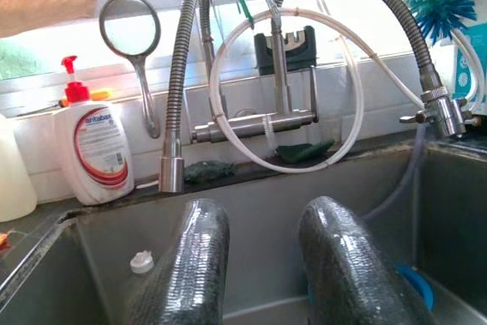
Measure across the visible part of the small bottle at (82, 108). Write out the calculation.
Real size ≈ 19.1 cm
Opposite edges: (69, 56), (106, 202)
Size in pixels = √((106 - 69)² + (202 - 56)²) = 151 px
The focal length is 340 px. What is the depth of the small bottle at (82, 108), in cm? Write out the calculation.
Depth = focal length · real size / size in pixels = 340 · 19.1 / 151 = 43.0 cm
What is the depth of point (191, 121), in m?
0.489
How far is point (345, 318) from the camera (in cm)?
6.3
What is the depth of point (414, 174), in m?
0.529
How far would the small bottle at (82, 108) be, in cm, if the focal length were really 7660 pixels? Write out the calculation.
Depth = focal length · real size / size in pixels = 7660 · 19.1 / 151 = 968.9 cm
